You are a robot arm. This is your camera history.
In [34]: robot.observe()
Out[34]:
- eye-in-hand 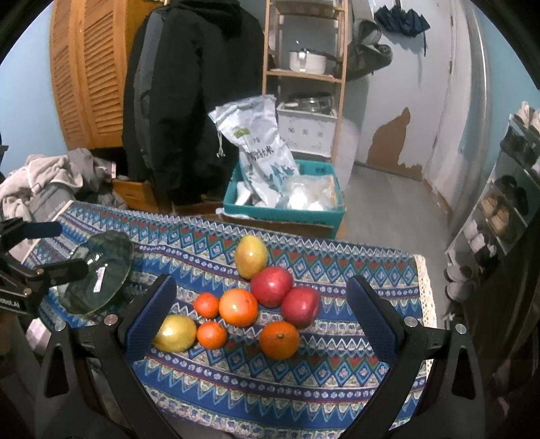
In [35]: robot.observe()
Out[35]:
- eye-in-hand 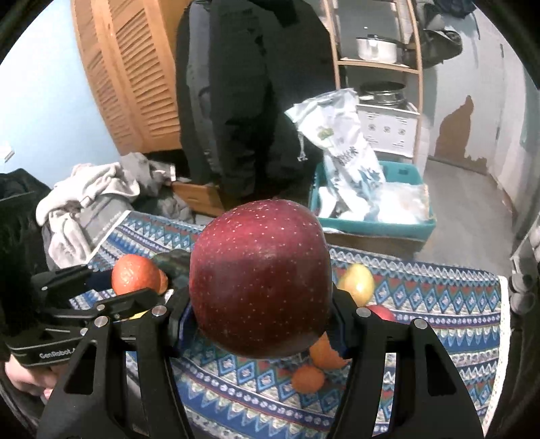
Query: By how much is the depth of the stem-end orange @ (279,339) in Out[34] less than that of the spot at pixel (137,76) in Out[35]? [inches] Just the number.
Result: 13.4
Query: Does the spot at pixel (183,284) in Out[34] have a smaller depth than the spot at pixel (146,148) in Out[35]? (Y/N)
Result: Y
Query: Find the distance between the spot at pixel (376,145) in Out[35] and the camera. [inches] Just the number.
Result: 23.6
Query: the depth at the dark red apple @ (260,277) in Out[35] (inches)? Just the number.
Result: 2.5
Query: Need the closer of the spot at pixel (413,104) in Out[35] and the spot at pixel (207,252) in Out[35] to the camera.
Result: spot at pixel (207,252) in Out[35]
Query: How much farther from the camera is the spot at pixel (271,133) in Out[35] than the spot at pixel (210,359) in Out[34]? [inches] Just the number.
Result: 13.2
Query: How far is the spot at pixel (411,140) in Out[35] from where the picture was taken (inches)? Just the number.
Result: 20.5
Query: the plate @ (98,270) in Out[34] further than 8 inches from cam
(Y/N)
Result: Y
